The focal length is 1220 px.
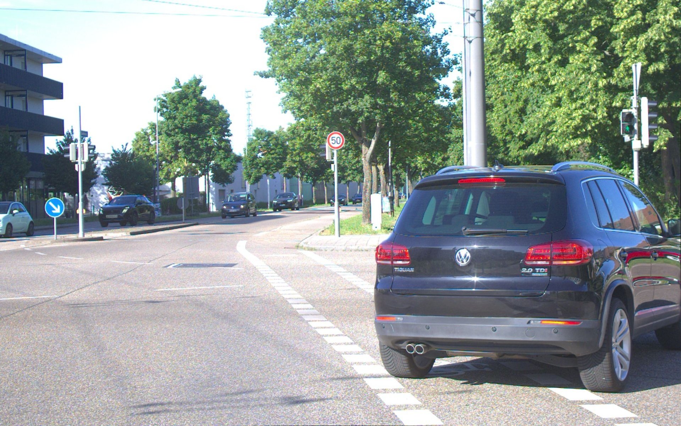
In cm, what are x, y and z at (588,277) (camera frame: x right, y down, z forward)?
(167, 45, 810)

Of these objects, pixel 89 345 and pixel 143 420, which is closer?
pixel 143 420

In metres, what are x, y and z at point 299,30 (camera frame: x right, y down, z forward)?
(-1.58, -7.18, 49.35)

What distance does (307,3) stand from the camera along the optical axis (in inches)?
1959

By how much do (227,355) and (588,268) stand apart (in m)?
4.02

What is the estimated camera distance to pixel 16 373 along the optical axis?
9.89 meters

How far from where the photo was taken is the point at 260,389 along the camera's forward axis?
9.19m

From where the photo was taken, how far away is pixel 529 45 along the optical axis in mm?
33305

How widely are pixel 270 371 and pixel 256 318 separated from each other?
4224mm

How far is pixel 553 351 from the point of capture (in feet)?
26.6

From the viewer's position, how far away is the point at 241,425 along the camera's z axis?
25.5 ft

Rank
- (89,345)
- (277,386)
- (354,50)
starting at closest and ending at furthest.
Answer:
1. (277,386)
2. (89,345)
3. (354,50)

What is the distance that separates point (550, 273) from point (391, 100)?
4094cm

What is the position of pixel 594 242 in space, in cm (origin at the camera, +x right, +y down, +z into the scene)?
(176, 23, 834)

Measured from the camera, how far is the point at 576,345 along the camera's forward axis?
8.07 m

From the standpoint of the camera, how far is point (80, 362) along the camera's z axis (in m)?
10.5

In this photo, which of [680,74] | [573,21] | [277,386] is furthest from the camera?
[573,21]

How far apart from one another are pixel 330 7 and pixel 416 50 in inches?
149

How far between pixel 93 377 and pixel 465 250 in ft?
10.9

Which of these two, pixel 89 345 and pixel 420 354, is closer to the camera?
pixel 420 354

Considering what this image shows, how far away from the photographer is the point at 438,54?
4993 centimetres

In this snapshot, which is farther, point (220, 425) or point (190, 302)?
point (190, 302)

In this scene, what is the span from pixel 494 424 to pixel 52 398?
3.18 metres
